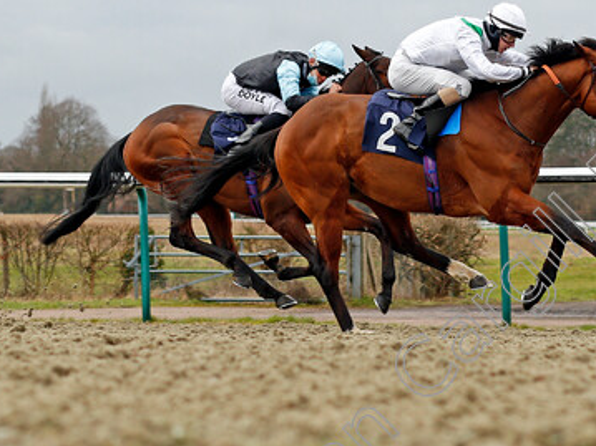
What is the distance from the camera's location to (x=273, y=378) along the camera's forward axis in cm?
533

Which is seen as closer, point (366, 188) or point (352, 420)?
point (352, 420)

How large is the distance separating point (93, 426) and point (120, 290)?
1182 cm

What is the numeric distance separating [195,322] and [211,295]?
491 centimetres

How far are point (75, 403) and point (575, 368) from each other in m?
2.19

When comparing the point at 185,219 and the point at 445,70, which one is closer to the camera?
the point at 445,70

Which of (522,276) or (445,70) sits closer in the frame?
(445,70)

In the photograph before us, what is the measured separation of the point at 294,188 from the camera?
8806 millimetres

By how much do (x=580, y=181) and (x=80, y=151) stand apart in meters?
17.8

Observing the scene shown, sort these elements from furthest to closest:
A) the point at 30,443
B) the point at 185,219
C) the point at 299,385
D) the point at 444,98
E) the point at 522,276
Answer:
1. the point at 522,276
2. the point at 185,219
3. the point at 444,98
4. the point at 299,385
5. the point at 30,443

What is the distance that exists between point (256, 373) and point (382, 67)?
15.5ft

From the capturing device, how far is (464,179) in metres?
8.15

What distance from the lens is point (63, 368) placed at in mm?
5677

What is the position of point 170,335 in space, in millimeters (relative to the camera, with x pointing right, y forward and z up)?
(-805, 8186, -716)

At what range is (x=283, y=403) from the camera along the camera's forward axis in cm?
463

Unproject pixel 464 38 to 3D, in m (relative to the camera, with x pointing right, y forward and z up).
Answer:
(1.06, 8.05, 1.18)

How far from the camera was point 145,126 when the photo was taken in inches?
442

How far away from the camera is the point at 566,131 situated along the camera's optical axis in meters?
19.7

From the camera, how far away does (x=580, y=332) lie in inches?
372

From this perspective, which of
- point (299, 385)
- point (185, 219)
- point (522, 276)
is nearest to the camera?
point (299, 385)

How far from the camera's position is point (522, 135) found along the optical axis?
792 cm

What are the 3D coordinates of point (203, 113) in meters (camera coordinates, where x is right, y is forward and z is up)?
(-0.81, 10.98, 0.94)

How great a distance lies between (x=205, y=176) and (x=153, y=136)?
1.16 m
